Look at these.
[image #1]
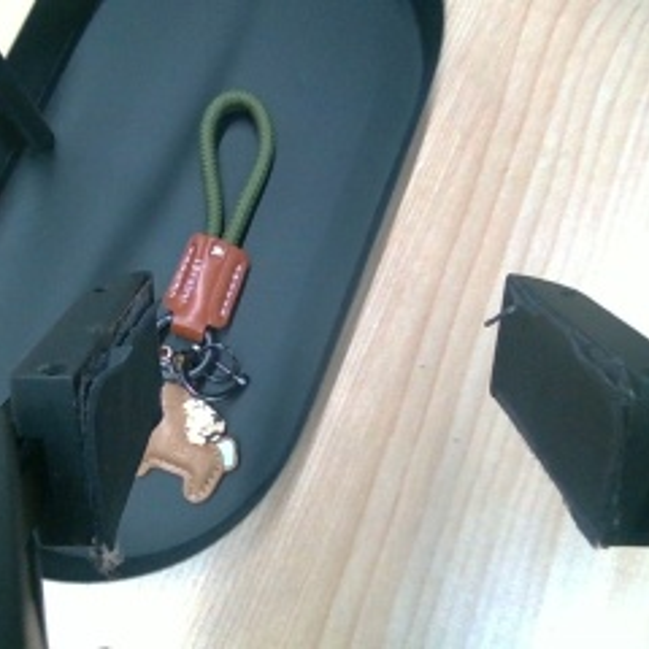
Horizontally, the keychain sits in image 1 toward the left.
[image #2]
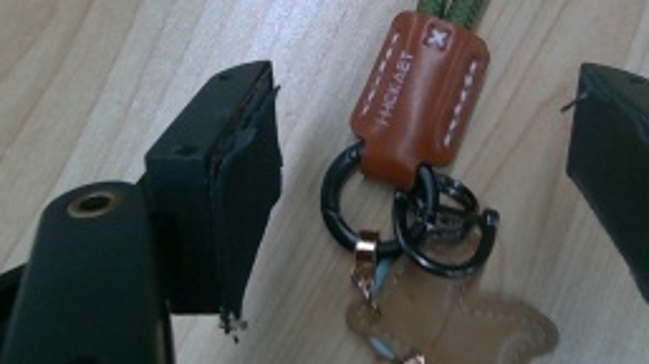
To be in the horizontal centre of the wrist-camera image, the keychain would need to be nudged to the left.
